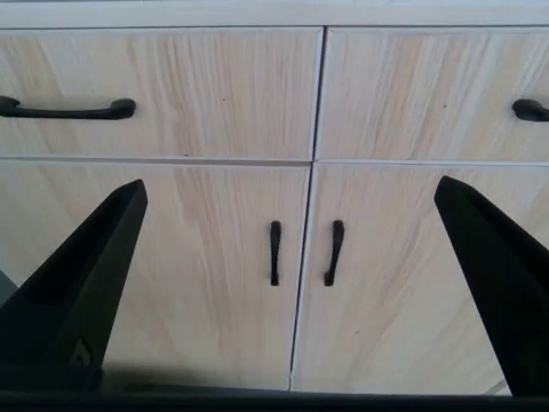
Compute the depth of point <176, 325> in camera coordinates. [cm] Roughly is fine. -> It's 71cm away.
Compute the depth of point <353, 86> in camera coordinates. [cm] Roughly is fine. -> It's 34cm away.
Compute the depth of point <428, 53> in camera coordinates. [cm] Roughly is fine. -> It's 32cm away.
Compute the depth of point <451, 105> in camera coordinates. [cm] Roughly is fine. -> It's 36cm away.
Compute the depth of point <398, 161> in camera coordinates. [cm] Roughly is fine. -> It's 43cm away.
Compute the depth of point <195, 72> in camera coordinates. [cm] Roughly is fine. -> It's 33cm away.
